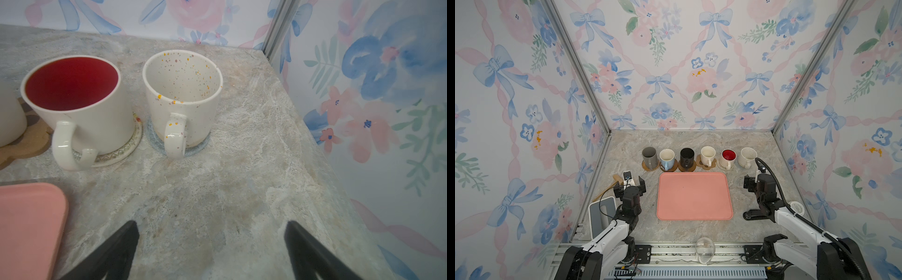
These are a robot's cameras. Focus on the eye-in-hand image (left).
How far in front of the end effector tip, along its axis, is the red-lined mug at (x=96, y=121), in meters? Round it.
0.09 m

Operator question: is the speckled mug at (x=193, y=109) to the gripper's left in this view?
yes

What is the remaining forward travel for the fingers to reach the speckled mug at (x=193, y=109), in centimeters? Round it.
9 cm

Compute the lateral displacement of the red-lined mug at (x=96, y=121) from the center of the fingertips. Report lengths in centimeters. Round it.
left: 12 cm

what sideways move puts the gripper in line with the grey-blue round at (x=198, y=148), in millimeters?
left: 18 mm

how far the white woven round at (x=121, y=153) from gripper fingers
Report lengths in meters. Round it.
0.17 m

